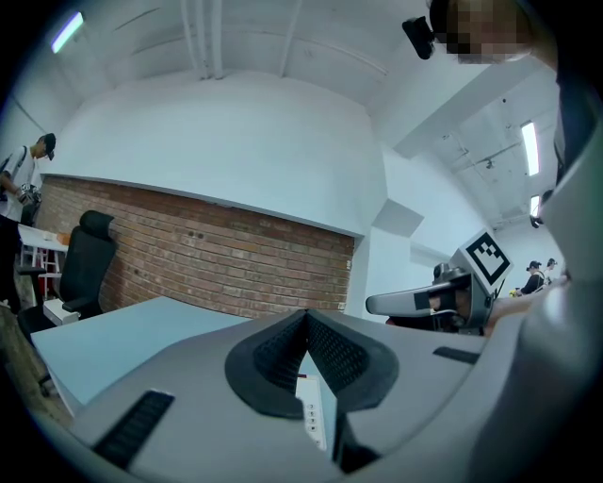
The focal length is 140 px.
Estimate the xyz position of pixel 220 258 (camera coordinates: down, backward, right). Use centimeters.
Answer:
(11.3, -81.3, -52.3)

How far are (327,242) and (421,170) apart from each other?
1.143 m

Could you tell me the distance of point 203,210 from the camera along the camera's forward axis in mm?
825

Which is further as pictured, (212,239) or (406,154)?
(406,154)

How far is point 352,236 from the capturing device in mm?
1000

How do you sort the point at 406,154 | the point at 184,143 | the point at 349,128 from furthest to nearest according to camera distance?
the point at 349,128 → the point at 406,154 → the point at 184,143

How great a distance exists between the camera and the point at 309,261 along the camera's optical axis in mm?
961

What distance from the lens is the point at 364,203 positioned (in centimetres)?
100.3

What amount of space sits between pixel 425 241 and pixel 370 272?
30.86 inches

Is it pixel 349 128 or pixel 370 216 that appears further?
pixel 349 128

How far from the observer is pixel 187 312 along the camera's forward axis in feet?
1.997

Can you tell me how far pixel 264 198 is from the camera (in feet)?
2.652

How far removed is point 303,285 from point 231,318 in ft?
1.636

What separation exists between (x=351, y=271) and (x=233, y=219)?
0.912 meters

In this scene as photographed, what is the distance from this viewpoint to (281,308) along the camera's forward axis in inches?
33.90

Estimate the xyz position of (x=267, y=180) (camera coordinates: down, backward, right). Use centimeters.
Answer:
(-36.8, -83.1, -22.6)

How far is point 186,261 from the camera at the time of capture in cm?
74.8
